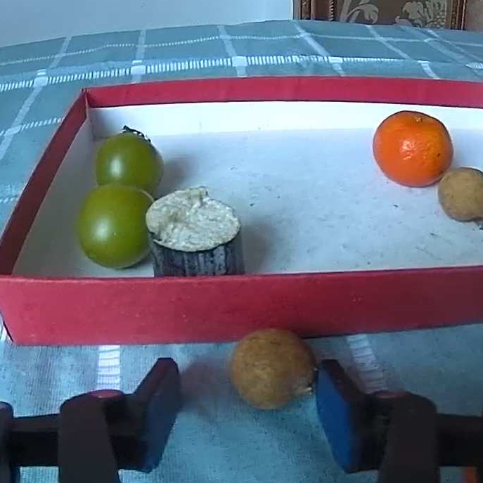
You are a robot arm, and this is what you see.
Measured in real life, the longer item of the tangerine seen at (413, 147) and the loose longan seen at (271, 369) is the tangerine.
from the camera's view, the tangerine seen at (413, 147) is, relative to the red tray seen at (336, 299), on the right.
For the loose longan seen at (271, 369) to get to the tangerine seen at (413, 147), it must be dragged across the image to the right.
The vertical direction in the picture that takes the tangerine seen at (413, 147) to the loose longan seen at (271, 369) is down.
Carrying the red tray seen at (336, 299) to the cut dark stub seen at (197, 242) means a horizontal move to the left in the frame.
